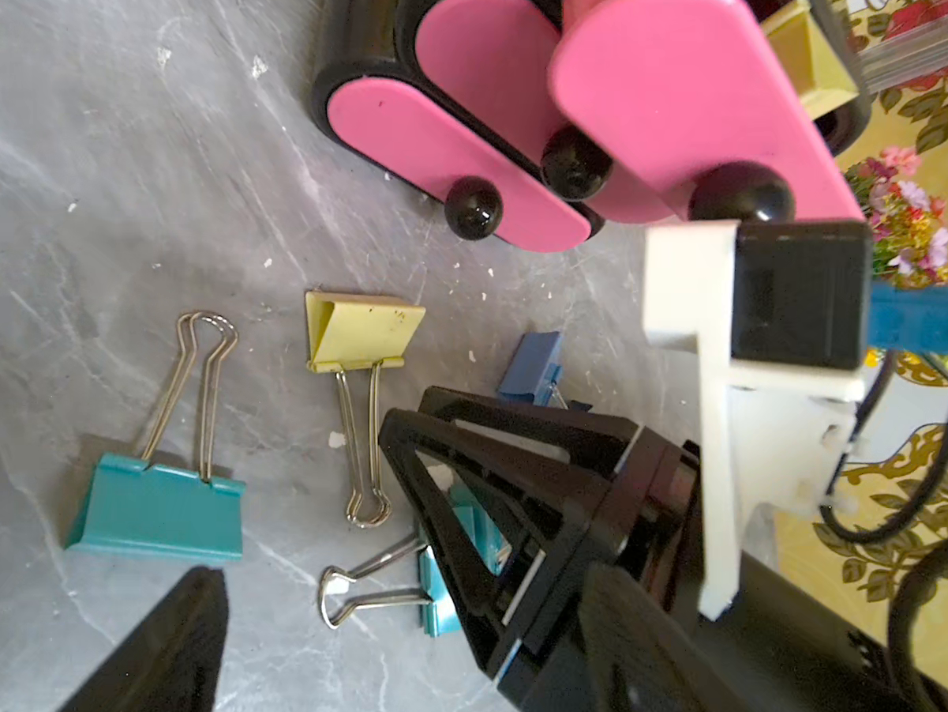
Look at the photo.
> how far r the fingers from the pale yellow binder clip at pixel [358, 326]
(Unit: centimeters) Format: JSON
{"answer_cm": 15.3}
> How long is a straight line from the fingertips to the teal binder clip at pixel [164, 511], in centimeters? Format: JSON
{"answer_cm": 10.8}
